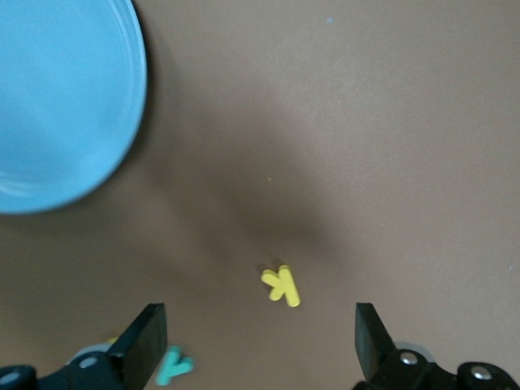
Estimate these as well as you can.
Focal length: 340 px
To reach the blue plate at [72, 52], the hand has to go left.
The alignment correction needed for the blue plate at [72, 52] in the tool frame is 13.3 centimeters left and 14.5 centimeters up.
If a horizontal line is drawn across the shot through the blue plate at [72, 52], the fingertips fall below it.
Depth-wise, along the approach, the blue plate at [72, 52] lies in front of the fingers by 7.7 centimeters.
